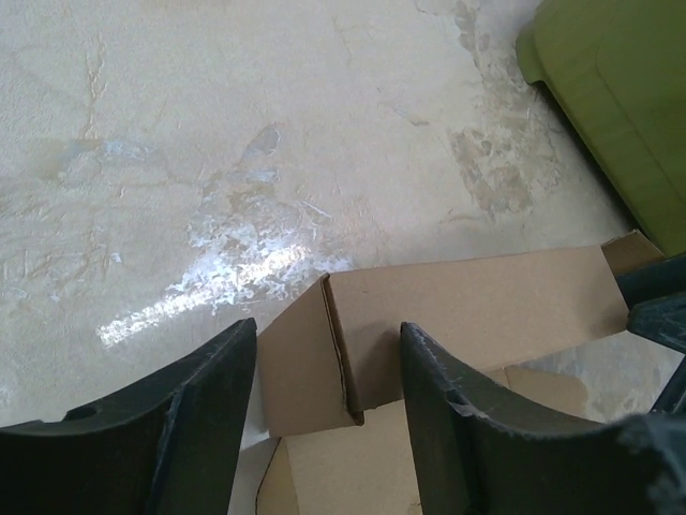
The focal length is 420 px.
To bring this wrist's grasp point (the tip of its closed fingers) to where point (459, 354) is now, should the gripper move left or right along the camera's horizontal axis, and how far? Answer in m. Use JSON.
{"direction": "right", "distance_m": 0.049}

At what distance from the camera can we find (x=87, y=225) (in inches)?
7.75

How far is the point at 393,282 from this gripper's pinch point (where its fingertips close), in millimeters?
31

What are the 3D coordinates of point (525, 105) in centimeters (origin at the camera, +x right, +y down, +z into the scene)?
(17.0, -15.0, 40.0)

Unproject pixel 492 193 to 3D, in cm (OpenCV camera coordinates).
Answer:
(11.7, -5.5, 34.3)

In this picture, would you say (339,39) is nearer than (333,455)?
No

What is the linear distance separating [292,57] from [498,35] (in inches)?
9.57

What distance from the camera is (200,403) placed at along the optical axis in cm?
9.2

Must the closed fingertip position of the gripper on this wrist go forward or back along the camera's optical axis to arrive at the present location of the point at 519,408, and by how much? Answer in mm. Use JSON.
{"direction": "back", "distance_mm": 73}

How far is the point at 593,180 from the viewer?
0.42m

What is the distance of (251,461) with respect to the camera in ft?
0.67

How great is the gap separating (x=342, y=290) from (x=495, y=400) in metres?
0.08

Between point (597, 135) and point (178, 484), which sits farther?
point (597, 135)

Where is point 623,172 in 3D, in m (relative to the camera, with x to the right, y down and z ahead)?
(0.261, -0.085, 0.395)

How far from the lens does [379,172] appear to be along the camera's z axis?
29.1 cm

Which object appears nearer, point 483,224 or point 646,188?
point 483,224

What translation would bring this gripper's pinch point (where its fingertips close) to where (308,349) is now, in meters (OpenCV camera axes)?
(-0.008, 0.009, 0.013)

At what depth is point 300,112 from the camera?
27.2 cm

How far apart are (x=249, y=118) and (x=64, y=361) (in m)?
0.16

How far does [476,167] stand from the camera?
0.34 meters

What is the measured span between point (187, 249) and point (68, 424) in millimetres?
162

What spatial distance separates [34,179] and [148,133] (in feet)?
0.19

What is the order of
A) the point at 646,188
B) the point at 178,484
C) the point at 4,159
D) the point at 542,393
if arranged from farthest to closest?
1. the point at 646,188
2. the point at 542,393
3. the point at 4,159
4. the point at 178,484

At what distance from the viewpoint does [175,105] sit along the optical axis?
23.3 cm

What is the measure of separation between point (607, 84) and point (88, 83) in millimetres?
391

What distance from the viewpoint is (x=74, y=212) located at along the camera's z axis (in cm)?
19.5

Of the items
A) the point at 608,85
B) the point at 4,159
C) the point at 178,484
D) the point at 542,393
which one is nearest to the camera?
the point at 178,484
